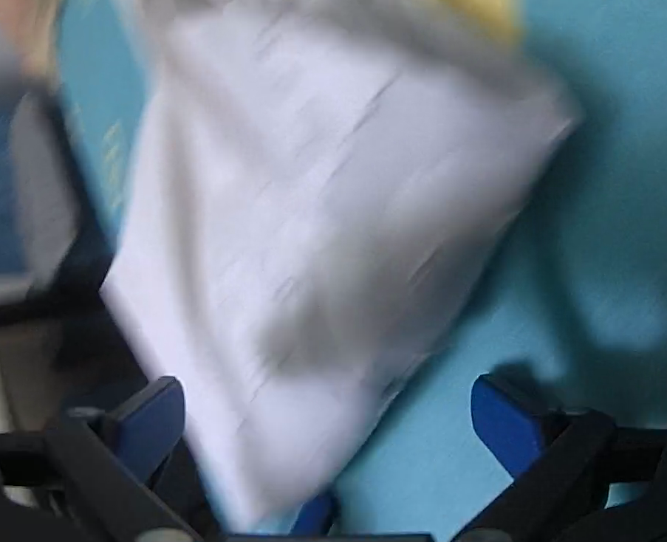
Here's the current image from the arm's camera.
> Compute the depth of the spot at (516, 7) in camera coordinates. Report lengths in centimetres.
around 13.5 cm
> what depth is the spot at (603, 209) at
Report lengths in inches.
around 5.0 in
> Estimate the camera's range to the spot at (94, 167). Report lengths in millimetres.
around 564 mm
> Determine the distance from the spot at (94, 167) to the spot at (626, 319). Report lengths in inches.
around 22.4 in
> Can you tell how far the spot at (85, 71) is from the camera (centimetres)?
around 54.4 cm
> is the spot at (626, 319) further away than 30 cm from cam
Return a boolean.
false
